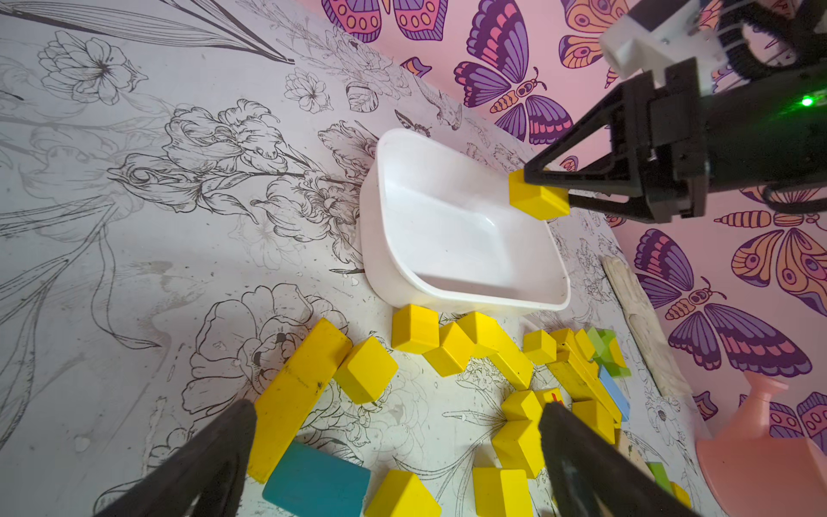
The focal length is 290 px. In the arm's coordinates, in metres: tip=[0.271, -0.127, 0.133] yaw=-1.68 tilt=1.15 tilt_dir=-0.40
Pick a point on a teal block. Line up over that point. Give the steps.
Teal block: at (317, 484)
Spot straight below the gripper: (297, 438)
Gap right in the picture ≈ 0.010 m
Gap up in the picture ≈ -0.021 m
Picture right, in the arm's axes = (cos(yaw), sin(yaw)) = (cos(-1.68), sin(-1.68)) = (-0.109, -0.994)
Picture up, in the arm's axes = (-sin(yaw), cos(yaw)) = (0.994, -0.109)
Move = gap right * picture right + gap up * picture up = 0.010 * (-0.109, -0.994) + (-0.021) * (0.994, -0.109) = (-0.022, -0.008) m
New position = tip + move = (0.271, -0.127) + (-0.022, -0.008) = (0.249, -0.135) m
Length of the move = sqrt((-0.022)^2 + (-0.008)^2) = 0.023 m
Lined up before moving (within 0.02 m)? 0.023 >= 0.02, so no
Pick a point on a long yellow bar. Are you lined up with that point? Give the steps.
Long yellow bar: at (296, 393)
Spot straight below the gripper: (297, 438)
Gap right in the picture ≈ -0.007 m
Gap up in the picture ≈ 0.022 m
Picture right, in the arm's axes = (cos(yaw), sin(yaw)) = (cos(-1.68), sin(-1.68)) = (-0.109, -0.994)
Picture up, in the arm's axes = (-sin(yaw), cos(yaw)) = (0.994, -0.109)
Move = gap right * picture right + gap up * picture up = -0.007 * (-0.109, -0.994) + 0.022 * (0.994, -0.109) = (0.023, 0.005) m
New position = tip + move = (0.271, -0.127) + (0.023, 0.005) = (0.294, -0.122) m
Length of the move = sqrt(0.023^2 + 0.005^2) = 0.024 m
Lined up (within 0.02 m)? 0.024 >= 0.02, so no
